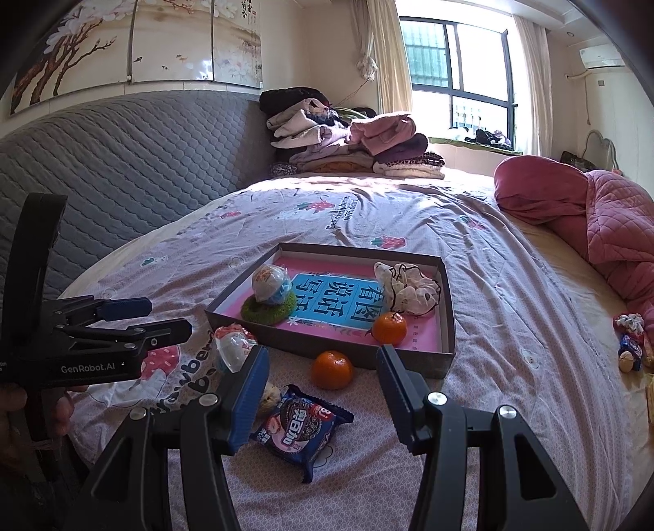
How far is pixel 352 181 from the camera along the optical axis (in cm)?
92.9

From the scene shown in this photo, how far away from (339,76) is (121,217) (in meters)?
2.71

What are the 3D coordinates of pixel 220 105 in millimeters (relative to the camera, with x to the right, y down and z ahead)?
(-534, -927, 958)

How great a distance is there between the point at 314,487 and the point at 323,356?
12.5cm

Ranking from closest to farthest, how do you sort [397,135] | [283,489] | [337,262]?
[283,489] < [337,262] < [397,135]

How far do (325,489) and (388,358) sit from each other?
0.461 feet

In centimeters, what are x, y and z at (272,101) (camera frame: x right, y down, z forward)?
(-32.5, -114.6, 123.0)

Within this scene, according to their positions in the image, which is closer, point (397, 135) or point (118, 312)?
point (118, 312)

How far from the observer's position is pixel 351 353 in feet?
0.82

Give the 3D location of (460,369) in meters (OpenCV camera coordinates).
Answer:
(0.148, 0.091, 0.235)

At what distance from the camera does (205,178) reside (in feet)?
3.09

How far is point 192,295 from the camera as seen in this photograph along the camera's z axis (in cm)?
39.1

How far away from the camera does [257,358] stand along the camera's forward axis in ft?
0.35

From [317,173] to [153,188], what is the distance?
87.8 cm

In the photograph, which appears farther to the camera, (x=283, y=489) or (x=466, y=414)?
(x=283, y=489)

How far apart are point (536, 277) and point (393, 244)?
30.8cm

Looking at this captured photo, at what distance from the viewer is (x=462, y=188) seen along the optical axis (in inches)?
37.89

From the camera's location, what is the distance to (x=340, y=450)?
7.08 inches

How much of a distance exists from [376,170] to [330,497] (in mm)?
1340

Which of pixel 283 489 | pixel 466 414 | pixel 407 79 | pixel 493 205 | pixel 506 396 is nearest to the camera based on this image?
pixel 466 414

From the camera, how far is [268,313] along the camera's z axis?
1.011 ft

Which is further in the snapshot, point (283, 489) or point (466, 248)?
point (466, 248)

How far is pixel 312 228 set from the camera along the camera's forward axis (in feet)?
1.91
